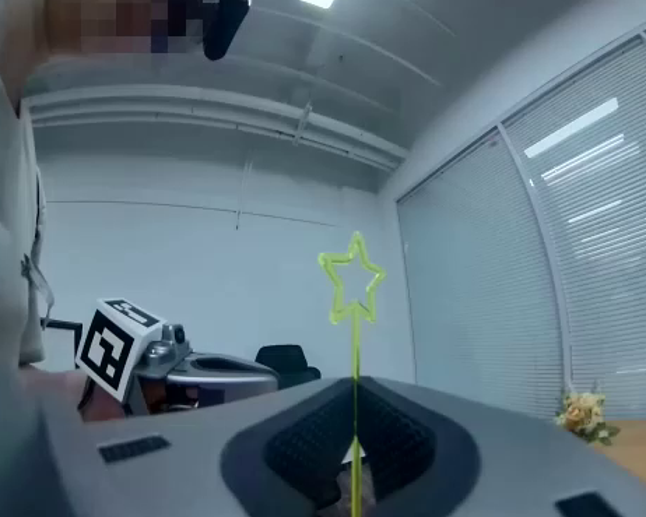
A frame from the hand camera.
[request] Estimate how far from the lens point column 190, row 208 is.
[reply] 155.5 cm
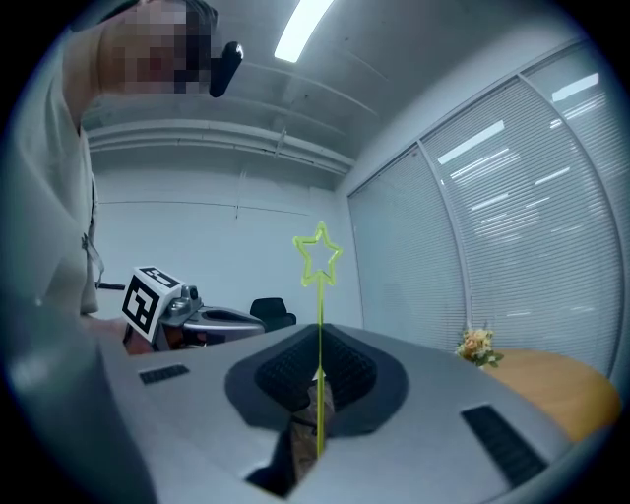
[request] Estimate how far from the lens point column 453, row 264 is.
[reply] 83.4 cm
